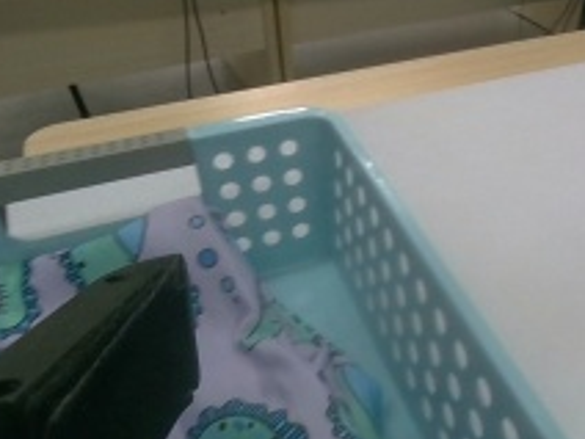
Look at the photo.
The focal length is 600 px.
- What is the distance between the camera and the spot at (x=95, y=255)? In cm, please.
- 26.4 cm.
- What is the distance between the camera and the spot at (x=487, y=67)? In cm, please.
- 54.2 cm.
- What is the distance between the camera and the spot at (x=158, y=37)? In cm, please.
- 146.7 cm.
